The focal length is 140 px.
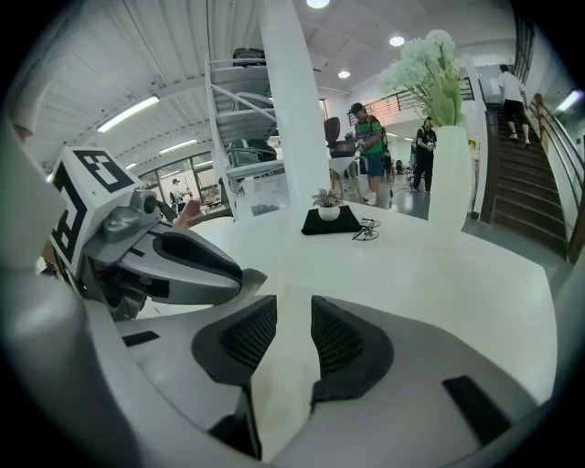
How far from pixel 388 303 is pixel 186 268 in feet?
0.682

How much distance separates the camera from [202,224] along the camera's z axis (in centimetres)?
107.7

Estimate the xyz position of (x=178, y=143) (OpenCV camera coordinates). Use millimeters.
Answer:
(-3448, -2597, 3015)

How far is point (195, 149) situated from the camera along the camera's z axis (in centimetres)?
412.4

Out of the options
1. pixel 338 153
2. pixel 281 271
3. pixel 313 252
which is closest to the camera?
pixel 281 271

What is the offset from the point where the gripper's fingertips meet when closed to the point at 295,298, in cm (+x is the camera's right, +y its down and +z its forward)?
(0.9, 3.6, 6.2)

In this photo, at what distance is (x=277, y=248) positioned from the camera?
0.300 metres

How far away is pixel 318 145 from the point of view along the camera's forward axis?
31.81 inches

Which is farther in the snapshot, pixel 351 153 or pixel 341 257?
pixel 351 153

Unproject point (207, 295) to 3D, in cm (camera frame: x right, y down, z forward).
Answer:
(-7.3, 5.6, 10.0)

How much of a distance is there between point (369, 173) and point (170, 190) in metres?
6.356

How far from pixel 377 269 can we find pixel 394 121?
20.983 ft

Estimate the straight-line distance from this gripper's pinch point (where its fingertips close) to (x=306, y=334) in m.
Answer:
0.060

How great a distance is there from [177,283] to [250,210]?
1.122 metres

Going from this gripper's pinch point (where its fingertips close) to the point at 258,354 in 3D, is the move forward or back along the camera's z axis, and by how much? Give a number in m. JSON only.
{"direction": "back", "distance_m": 0.033}

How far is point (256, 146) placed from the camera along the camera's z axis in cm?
94.9

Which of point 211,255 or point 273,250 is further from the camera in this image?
point 273,250

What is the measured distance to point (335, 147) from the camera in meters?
1.359

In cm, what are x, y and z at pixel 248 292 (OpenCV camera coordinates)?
(-6.6, 9.2, 18.5)

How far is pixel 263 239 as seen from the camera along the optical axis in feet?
1.148

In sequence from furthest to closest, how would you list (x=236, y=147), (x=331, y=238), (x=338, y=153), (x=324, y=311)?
1. (x=338, y=153)
2. (x=236, y=147)
3. (x=331, y=238)
4. (x=324, y=311)

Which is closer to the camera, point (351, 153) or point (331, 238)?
point (331, 238)

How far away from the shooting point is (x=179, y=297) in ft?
0.281

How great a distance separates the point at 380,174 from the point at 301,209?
5.641 feet

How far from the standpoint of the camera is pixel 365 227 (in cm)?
30.6

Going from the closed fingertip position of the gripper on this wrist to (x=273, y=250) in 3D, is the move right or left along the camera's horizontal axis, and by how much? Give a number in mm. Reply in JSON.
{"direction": "left", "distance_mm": 36}

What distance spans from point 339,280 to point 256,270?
13.9cm
